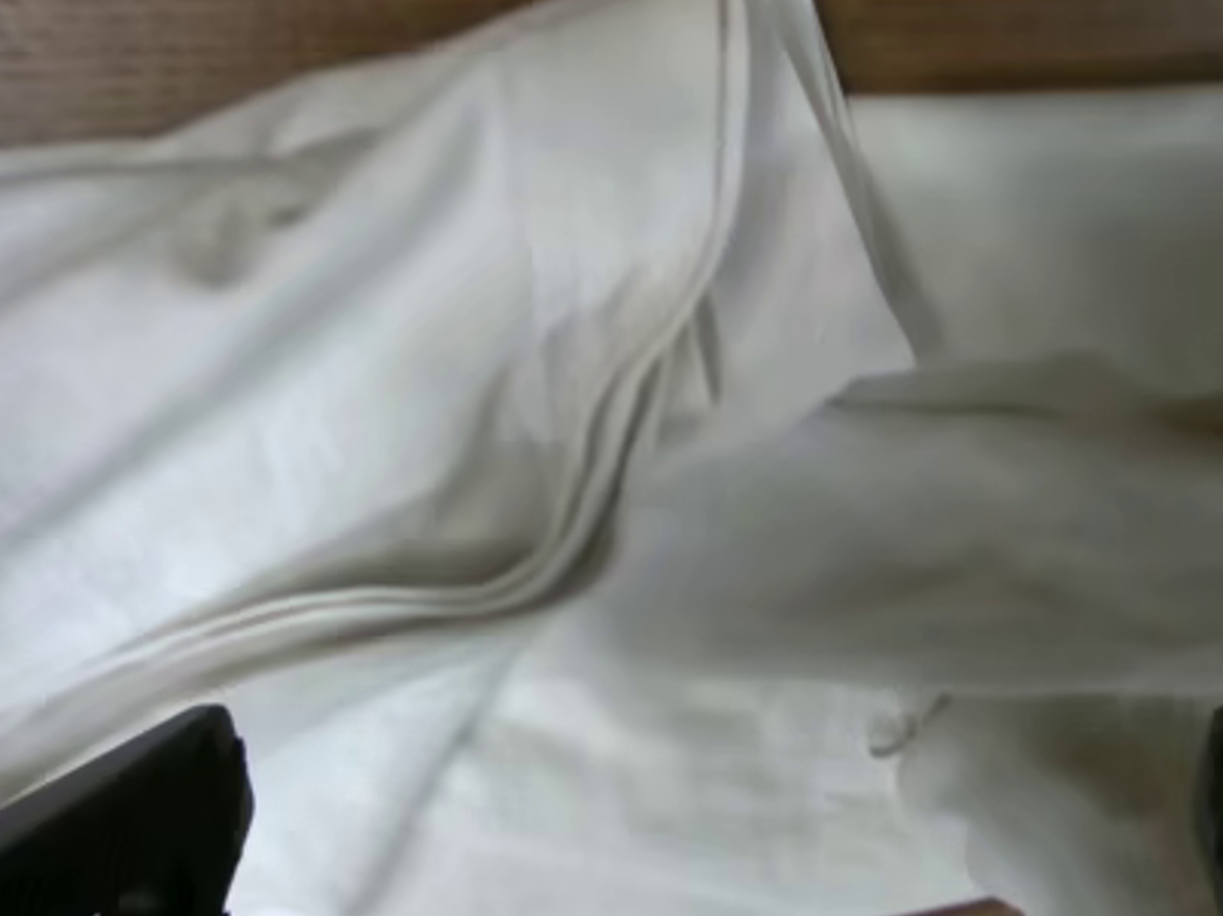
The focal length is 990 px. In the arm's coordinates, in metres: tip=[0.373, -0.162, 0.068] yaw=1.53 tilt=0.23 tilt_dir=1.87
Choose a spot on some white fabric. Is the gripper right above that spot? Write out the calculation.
White fabric: at (533, 415)
Where the gripper would land: (626, 443)
Error right in the image ≈ -0.014 m
Error up in the image ≈ 0.005 m
Image right, in the arm's axes = (cos(yaw), sin(yaw)) = (cos(1.53), sin(1.53)) = (0.041, 0.999)
Image up, in the arm's axes = (-sin(yaw), cos(yaw)) = (-0.999, 0.041)
Move = error right × image right + error up × image up = -0.014 × (0.041, 0.999) + 0.005 × (-0.999, 0.041) = (-0.006, -0.014) m
New position = tip + move = (0.373, -0.162) + (-0.006, -0.014) = (0.367, -0.176) m
Distance to move = √((-0.006)² + (-0.014)²) = 0.015 m
Lined up (within 0.02 m)? 0.015 < 0.02, so yes
